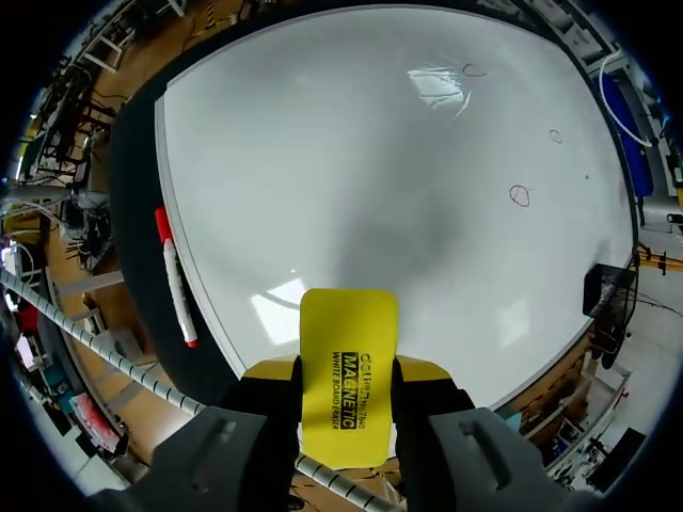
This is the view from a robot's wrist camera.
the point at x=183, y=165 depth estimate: 0.171 metres
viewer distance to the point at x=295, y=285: 0.188 metres
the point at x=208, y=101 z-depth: 0.164 metres
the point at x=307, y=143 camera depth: 0.174 metres
